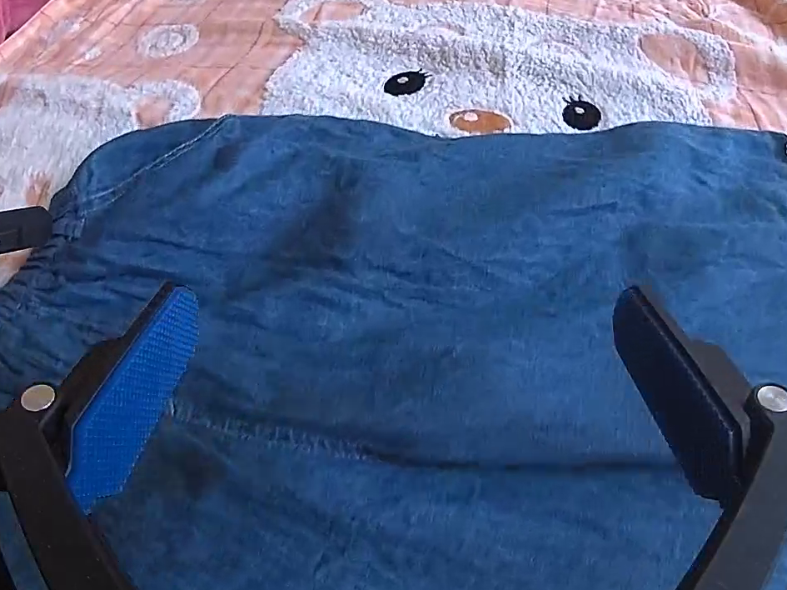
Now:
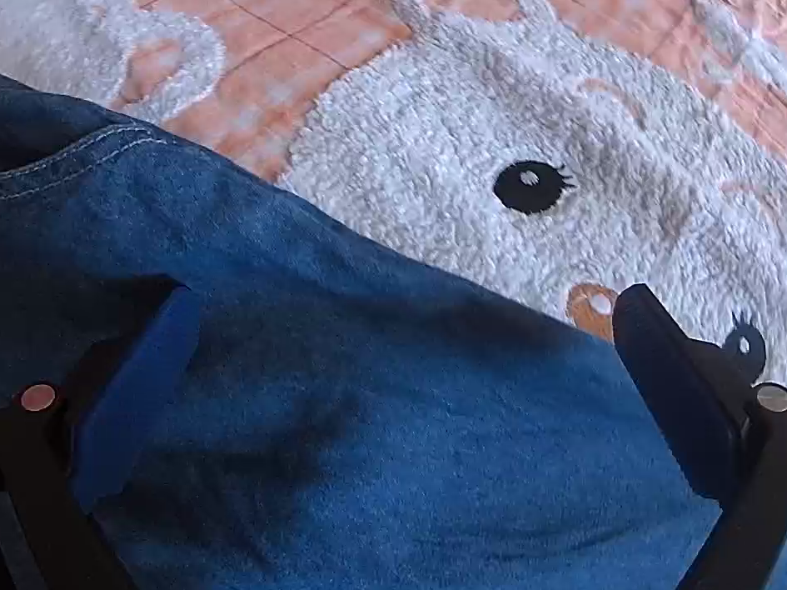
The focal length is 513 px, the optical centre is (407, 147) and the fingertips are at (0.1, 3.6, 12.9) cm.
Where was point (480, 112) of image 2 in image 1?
[361, 62]
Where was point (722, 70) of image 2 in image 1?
out of view
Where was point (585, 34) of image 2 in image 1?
[410, 4]
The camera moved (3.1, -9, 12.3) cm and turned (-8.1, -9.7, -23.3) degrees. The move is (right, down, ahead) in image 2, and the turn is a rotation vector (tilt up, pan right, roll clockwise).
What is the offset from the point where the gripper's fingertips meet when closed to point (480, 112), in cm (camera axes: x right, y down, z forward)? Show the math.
Match in image 1: (361, 62)
Lens distortion: small
Corrected for the turn = (361, 62) rotated by (8.1, 9.7, 23.3) degrees = (500, -8)
Disparity in y = -8 − 112 = -120 px
Pixels from centre = -8 − 147 = -155 px
Depth = (focal length × move down − pixels from centre × move ahead) ÷ disparity = (513 × (-9) − (-155) × 12.3) ÷ (-120) = (-4617 − (-1906.5)) ÷ (-120) = -2710.5 ÷ (-120) = 22.6 cm
Right of the camera = (x − centre x) × depth ÷ focal length = (480 − 407) × 22.6 ÷ 513 = 3.2 cm
Down from the camera = (y − centre y) × depth ÷ focal length = (112 − 147) × 22.6 ÷ 513 = -1.5 cm
From the fingertips = (right, down, depth) − fingertips = (3.2, -1.5, 22.6) − (0.1, 3.6, 12.9) = (3.1, -5.1, 9.7) cm
Between the fingers? no
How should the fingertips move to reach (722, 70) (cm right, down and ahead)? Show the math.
Match in image 1: out of view, so can't triangulate
Depth ≈ 26.9 cm
Right of the camera ≈ 19.4 cm
Down from the camera ≈ -4.7 cm
From the fingertips = (right, down, depth) − fingertips = (19.4, -4.7, 26.9) − (0.1, 3.6, 12.9) = (19.3, -8.3, 14.0) cm
Between the fingers? no
